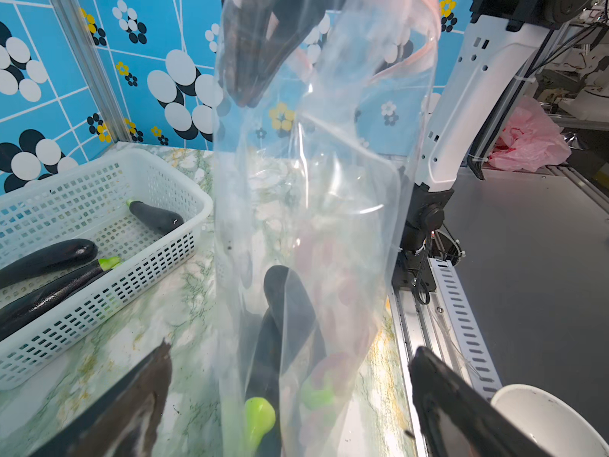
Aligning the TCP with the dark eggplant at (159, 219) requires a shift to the left.
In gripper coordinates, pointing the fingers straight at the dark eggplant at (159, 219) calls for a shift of 0.23 metres to the left and 0.13 metres down.
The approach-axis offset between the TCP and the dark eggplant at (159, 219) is 0.34 metres.
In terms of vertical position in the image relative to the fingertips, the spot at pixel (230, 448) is further down.
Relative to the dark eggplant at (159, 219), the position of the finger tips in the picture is lower.
